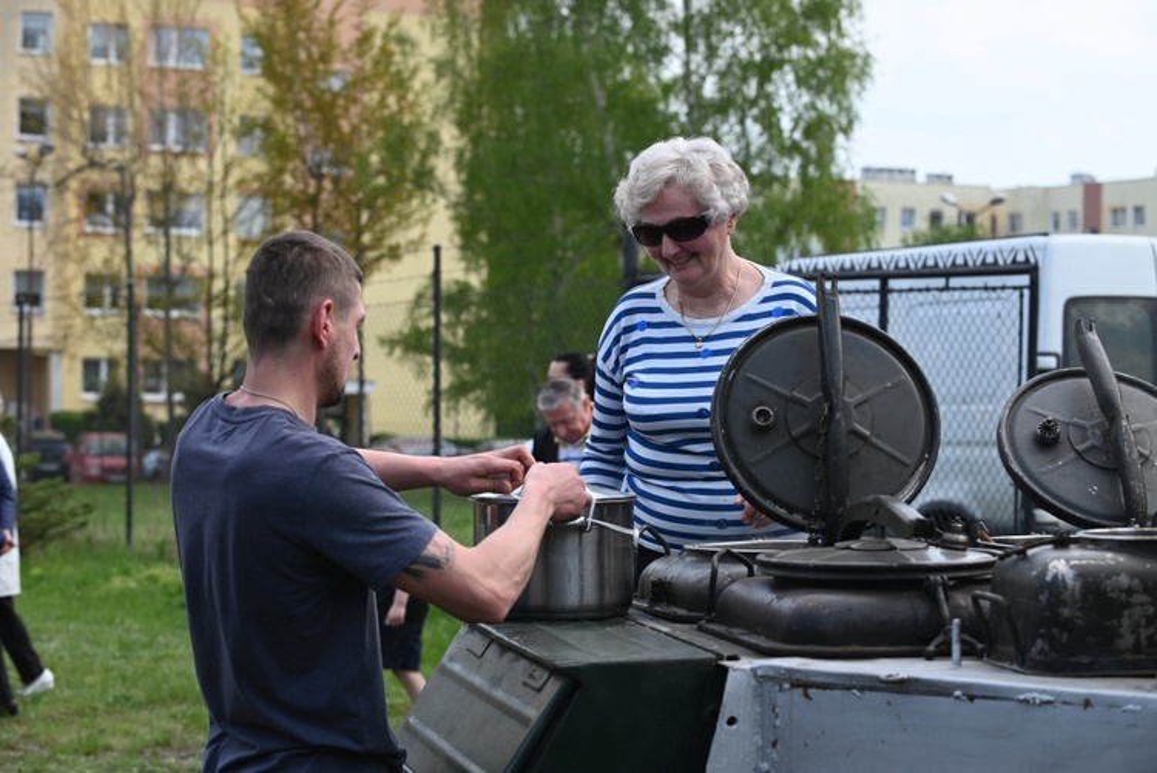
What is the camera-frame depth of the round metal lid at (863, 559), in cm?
279.3
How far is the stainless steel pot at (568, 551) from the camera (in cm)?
320.7
